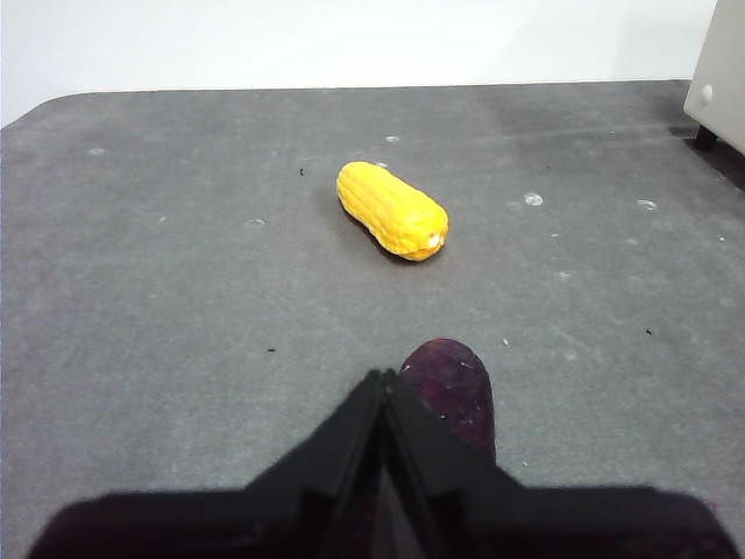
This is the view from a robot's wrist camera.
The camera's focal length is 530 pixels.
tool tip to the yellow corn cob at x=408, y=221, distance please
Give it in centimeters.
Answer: 24.0 cm
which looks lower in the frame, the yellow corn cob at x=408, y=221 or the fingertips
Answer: the fingertips
